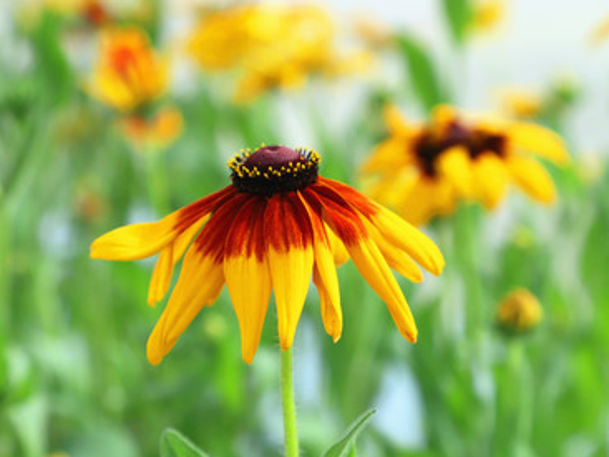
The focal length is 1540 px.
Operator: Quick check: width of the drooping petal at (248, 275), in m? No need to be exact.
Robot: 0.01 metres.
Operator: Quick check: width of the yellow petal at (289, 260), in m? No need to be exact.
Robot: 0.01 metres.
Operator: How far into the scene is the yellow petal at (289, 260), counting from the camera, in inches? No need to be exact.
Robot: 13 inches.
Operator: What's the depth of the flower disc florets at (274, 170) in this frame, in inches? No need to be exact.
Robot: 13 inches.
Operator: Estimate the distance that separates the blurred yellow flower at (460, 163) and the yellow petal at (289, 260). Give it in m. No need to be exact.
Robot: 0.18 metres.
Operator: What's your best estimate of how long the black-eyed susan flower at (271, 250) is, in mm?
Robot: 72 millimetres.
